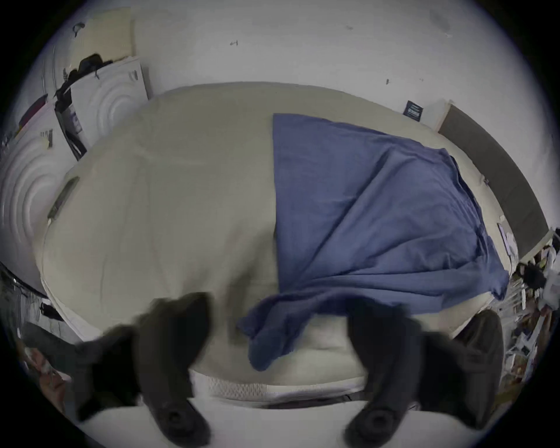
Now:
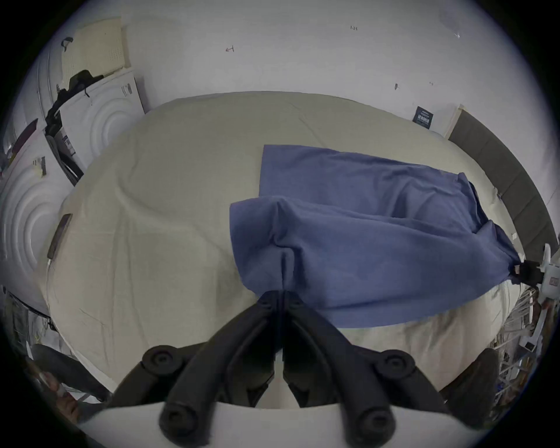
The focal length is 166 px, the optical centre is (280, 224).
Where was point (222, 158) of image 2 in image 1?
[236, 117]
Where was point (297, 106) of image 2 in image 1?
[296, 92]
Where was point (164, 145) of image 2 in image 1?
[177, 113]
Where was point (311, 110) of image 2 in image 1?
[309, 95]
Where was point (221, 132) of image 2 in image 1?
[232, 104]
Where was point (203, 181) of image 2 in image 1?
[221, 130]
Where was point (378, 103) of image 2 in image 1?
[370, 97]
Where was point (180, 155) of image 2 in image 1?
[195, 116]
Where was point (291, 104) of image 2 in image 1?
[290, 90]
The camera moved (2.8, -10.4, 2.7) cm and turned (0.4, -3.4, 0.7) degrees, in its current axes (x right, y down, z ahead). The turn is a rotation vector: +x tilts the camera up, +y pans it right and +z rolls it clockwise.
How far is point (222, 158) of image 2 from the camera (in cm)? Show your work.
In image 1: (236, 117)
Lens distortion: too large to triangulate
Depth ≈ 28.4 cm
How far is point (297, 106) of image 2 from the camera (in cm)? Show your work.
In image 1: (296, 92)
Lens distortion: too large to triangulate
Depth ≈ 50.4 cm
